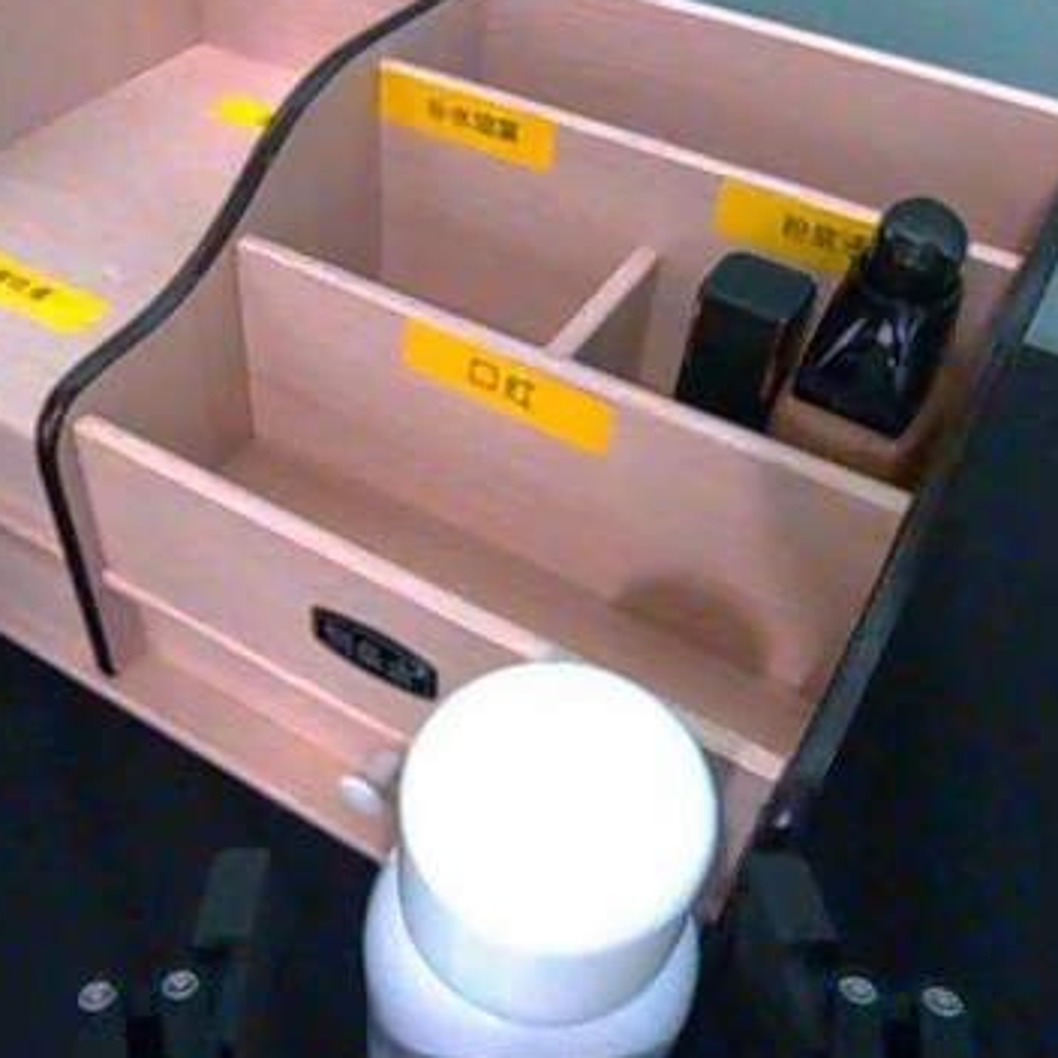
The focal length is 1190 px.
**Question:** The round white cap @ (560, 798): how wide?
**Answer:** About 3.4 cm, judging by the image.

